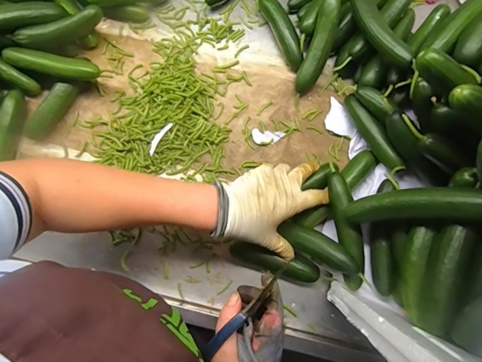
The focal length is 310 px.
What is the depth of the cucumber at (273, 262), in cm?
41.2
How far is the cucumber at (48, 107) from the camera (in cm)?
46.4
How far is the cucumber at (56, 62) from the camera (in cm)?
44.9
